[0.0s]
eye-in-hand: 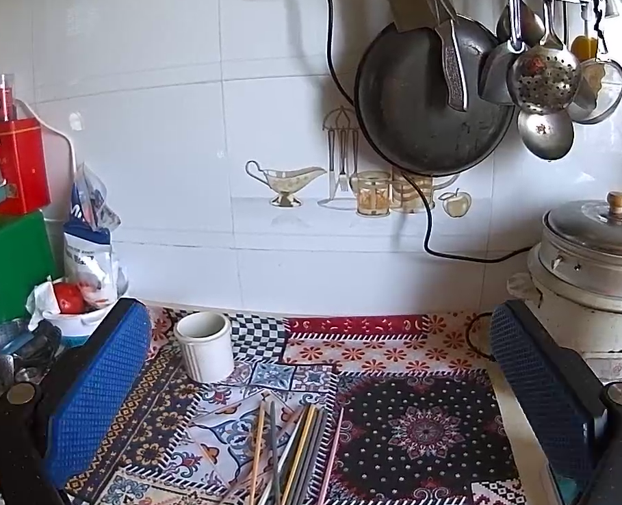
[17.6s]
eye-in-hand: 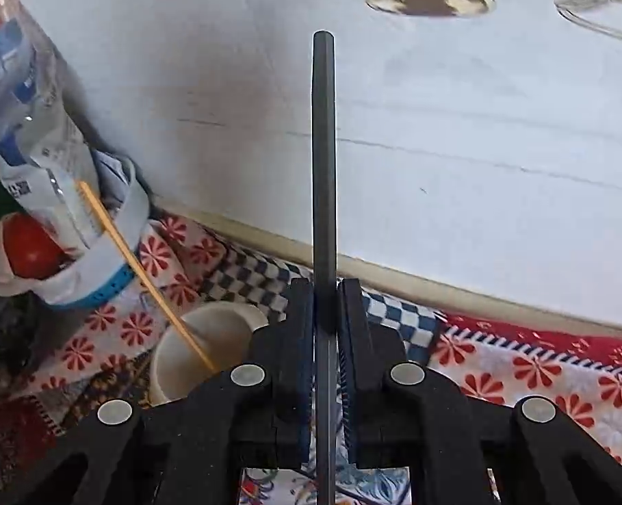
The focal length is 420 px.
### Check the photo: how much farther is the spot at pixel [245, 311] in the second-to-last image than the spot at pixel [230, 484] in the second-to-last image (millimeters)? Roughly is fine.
327 mm

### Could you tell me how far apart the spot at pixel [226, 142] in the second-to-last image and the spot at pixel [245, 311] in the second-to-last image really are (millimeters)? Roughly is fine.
320 mm

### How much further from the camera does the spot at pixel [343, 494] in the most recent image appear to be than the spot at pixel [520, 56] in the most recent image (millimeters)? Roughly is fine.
133 mm

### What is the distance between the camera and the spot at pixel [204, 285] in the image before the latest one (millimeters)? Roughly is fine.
794 mm

